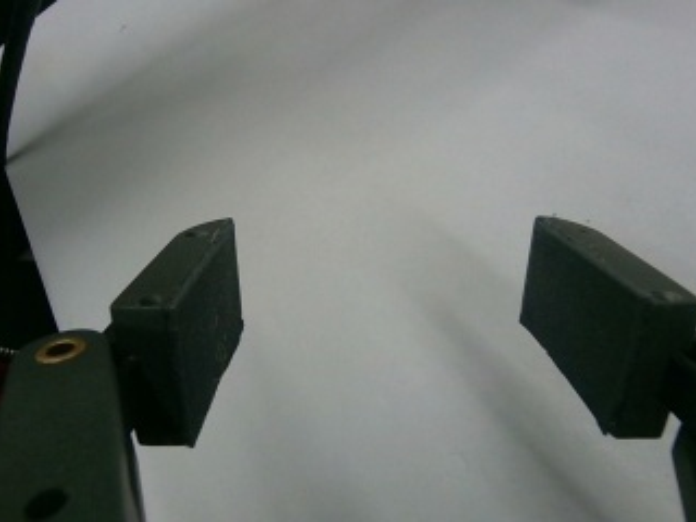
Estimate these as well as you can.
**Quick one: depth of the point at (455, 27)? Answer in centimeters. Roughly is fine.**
About 23cm.

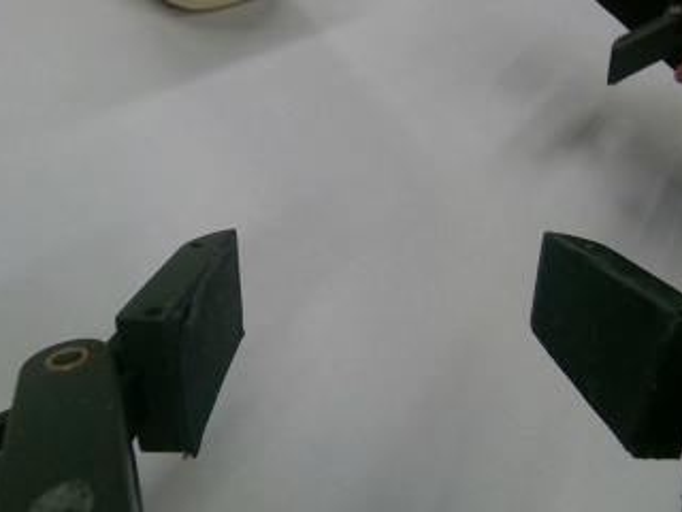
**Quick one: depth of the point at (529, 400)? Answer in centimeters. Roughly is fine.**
About 19cm.

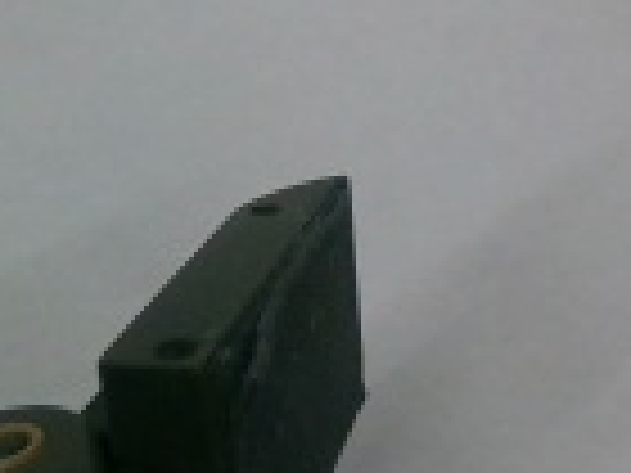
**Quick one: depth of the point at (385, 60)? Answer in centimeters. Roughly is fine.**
About 17cm.

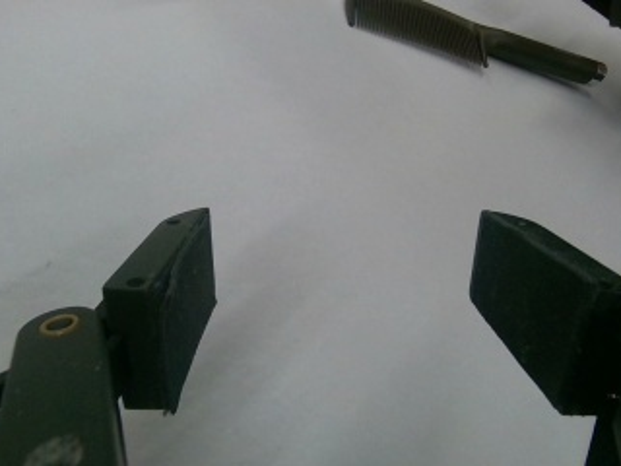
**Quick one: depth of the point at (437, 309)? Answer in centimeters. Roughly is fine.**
About 18cm.

